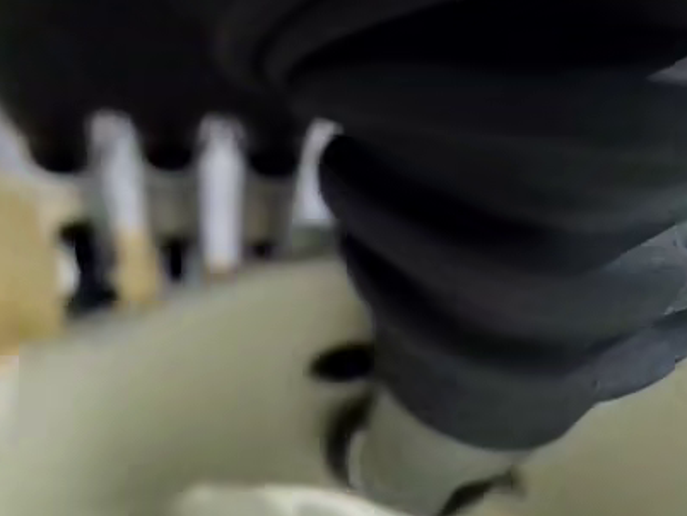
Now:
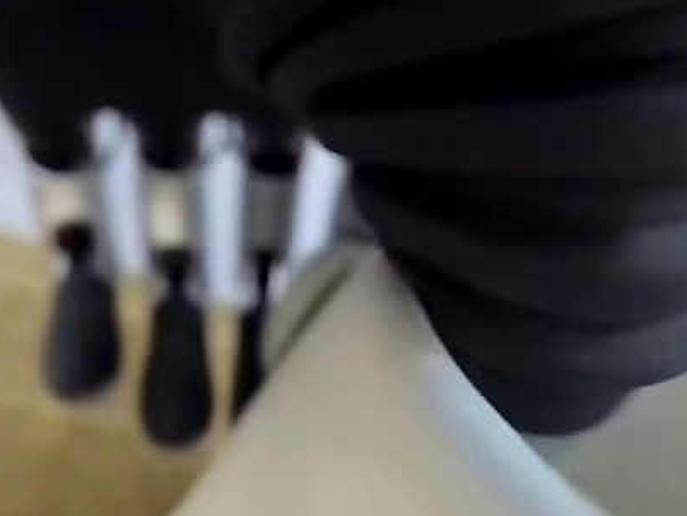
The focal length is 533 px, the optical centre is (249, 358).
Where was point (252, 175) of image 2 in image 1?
on the gripper
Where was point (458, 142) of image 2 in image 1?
on the gripper
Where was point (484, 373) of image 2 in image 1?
on the gripper
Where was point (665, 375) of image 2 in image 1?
on the gripper
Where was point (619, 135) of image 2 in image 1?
on the gripper
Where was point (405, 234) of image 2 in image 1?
on the gripper
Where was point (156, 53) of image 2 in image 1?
on the gripper
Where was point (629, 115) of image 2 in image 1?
on the gripper
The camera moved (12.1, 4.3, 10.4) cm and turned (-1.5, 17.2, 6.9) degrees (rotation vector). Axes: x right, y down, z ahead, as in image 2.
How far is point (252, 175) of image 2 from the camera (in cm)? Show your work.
Same point in image 1: it moves with the camera, so can't triangulate
Depth ≈ 10.9 cm
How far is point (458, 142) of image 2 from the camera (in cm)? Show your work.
Same point in image 1: it moves with the camera, so can't triangulate
Depth ≈ 6.0 cm
